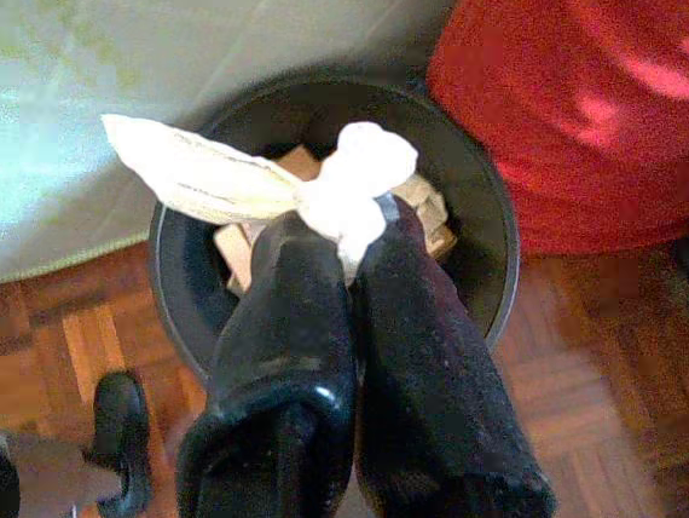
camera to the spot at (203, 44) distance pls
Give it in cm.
34.8

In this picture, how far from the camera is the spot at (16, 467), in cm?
34.9

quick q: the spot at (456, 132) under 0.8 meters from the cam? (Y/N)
Y

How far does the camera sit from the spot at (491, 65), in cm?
31.5

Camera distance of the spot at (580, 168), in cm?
36.6

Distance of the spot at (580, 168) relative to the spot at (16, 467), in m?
0.468

